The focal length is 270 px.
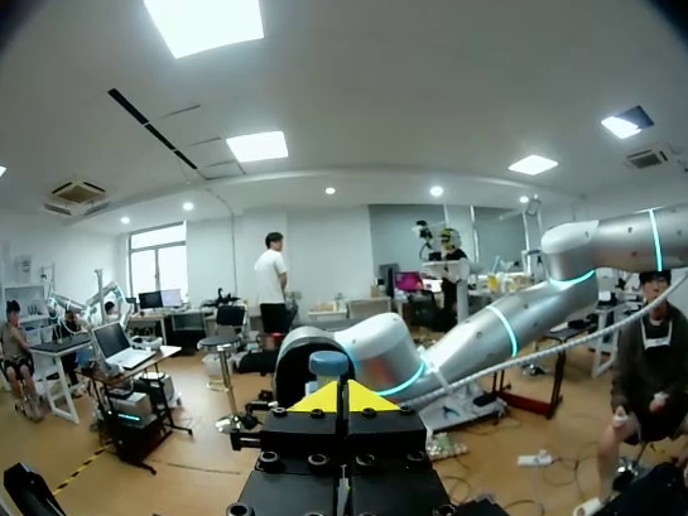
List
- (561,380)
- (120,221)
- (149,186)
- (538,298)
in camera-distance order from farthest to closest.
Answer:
(120,221) → (149,186) → (561,380) → (538,298)

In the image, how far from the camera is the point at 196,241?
4.735 meters

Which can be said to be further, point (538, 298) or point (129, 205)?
point (129, 205)

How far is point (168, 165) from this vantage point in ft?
8.358

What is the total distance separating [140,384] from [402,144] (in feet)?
12.427

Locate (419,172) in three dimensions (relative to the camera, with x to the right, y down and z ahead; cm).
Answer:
(108.7, -125.6, 364.2)

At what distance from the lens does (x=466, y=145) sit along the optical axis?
2873mm

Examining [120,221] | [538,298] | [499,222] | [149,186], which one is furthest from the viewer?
[499,222]

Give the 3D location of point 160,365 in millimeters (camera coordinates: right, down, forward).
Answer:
(-2860, 1597, 3210)

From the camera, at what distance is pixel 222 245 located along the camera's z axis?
478.3 cm

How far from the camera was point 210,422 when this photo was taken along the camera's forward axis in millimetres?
1843

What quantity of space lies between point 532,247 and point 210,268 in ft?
23.793

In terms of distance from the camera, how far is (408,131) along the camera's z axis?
8.594 ft

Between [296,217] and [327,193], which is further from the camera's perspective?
[296,217]

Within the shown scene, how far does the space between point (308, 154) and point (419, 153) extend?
1.393m

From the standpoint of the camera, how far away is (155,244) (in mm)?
4719

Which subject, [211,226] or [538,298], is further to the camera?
[211,226]

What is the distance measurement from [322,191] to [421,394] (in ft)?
13.425

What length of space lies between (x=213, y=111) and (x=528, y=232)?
669.6 cm

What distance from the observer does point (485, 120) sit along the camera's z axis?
2224mm

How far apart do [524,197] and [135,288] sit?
8.605 metres

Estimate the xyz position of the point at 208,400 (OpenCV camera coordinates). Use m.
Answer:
(-1.432, 1.471, 2.270)

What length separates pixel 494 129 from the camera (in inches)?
93.71
